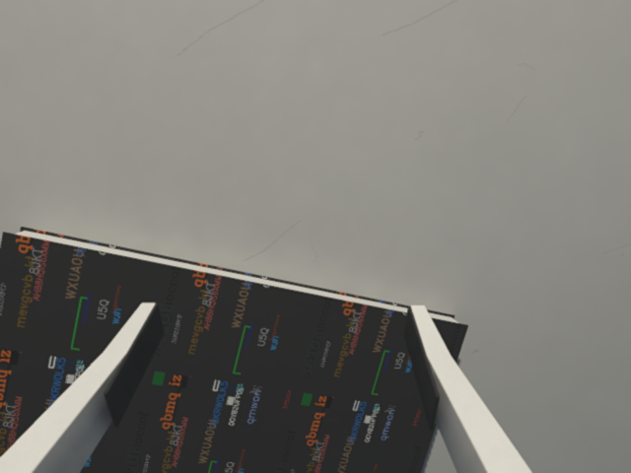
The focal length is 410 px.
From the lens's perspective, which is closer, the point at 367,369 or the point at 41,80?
the point at 41,80

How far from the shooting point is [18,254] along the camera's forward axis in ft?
0.613

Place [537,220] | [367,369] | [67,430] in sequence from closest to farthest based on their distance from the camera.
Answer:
1. [67,430]
2. [367,369]
3. [537,220]

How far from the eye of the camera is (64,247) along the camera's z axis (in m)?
0.190

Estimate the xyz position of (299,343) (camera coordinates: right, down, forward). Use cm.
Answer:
(-0.9, 5.7, 21.9)

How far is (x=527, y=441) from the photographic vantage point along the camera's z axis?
0.280 meters

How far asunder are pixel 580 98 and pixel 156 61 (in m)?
0.236

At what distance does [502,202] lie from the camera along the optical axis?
0.244 metres

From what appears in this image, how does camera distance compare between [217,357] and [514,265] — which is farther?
[514,265]

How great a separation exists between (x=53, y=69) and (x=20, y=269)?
3.70 inches

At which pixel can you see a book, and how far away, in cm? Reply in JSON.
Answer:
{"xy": [213, 363], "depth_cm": 21.3}

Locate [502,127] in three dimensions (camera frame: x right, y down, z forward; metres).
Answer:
(0.107, -0.063, 0.235)

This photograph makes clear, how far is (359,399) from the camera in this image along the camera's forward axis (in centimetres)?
23.2

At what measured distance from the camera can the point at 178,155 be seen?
207 millimetres

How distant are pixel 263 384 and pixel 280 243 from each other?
7.6cm

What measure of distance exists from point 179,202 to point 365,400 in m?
0.150

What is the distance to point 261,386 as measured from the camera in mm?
220

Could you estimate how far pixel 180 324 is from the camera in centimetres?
20.6
